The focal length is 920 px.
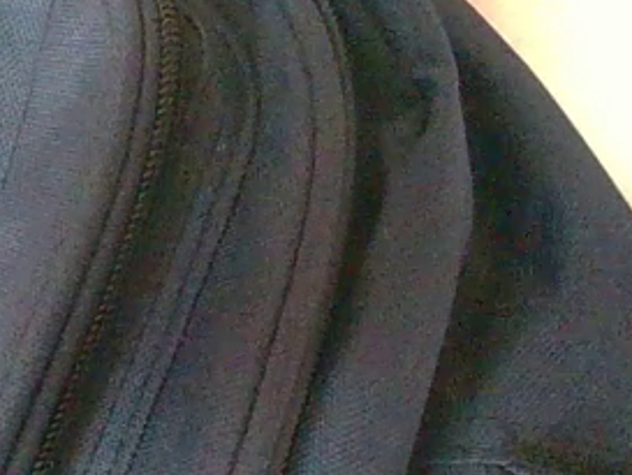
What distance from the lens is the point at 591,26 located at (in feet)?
0.633

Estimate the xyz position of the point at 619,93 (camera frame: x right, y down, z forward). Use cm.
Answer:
(5.7, -2.7, 18.6)

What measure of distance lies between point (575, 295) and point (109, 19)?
0.089 m

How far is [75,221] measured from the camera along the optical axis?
0.140 metres

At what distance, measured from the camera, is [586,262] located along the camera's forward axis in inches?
6.35

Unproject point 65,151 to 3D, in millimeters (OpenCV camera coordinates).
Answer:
(-39, -13, 144)

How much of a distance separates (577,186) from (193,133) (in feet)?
0.224

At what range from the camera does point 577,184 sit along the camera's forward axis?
166mm

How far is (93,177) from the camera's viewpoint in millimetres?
141

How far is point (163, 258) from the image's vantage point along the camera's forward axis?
0.137 meters

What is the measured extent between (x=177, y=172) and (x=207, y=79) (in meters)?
0.016

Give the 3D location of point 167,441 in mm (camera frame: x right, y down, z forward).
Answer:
(-22, 30, 130)

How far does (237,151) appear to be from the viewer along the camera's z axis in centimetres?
14.2

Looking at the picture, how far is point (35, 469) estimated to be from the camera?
13.4 cm

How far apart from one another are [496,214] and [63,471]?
0.088 metres

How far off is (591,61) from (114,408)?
0.118m

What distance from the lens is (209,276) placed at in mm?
135
